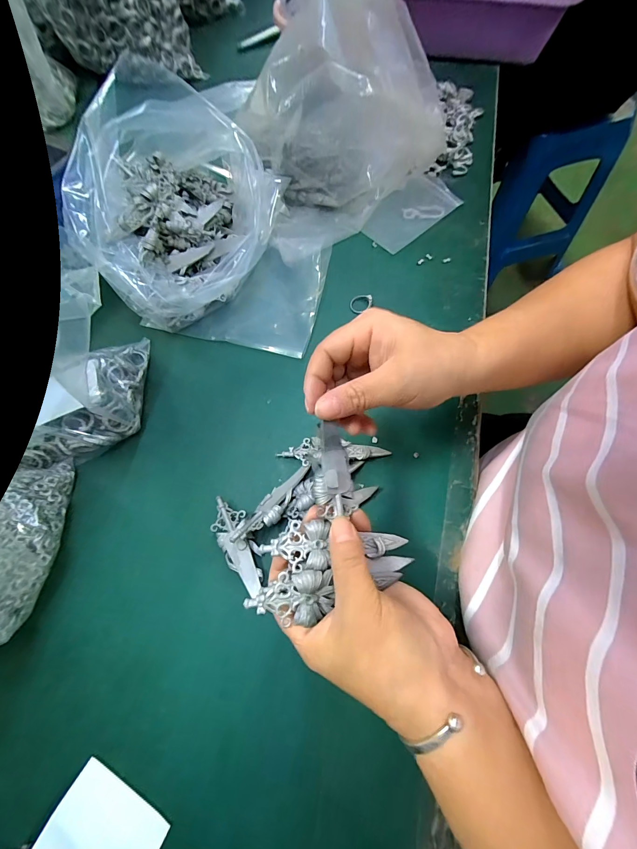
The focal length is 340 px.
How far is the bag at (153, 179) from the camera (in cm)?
35.6
